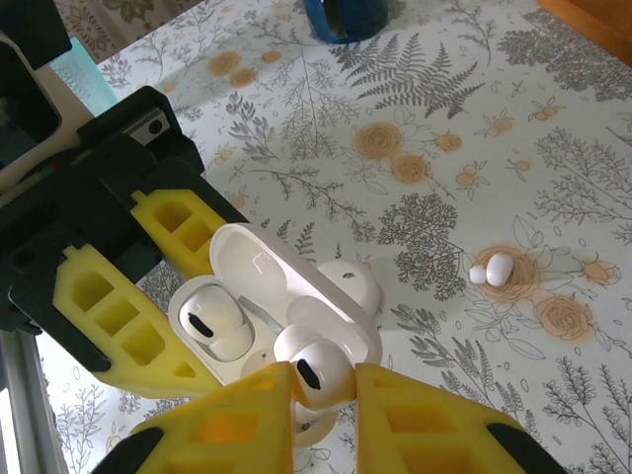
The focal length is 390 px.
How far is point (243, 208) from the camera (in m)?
0.323
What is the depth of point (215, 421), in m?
0.071
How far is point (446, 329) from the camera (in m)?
0.242
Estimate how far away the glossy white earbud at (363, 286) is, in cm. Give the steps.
Real size ~ 4.1 cm
Opposite edges: (333, 260), (380, 301)
Apparent size = sqrt((380 - 333)**2 + (301 - 260)**2) = 62 px
Distance from the camera = focal length * real size / apparent size = 390 * 4.1 / 62 = 25.8 cm
